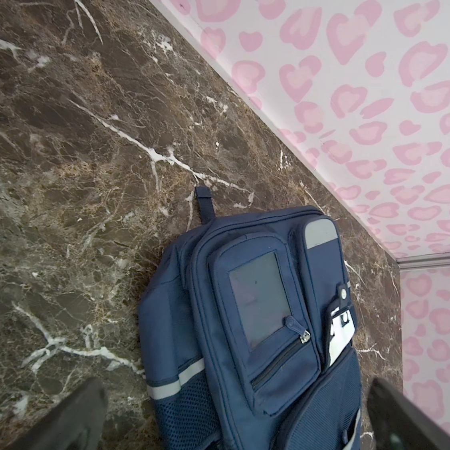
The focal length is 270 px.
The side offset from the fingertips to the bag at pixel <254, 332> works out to 24 mm to the right.
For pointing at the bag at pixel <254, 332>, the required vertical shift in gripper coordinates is down.
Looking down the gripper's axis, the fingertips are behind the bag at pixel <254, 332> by 153 mm.
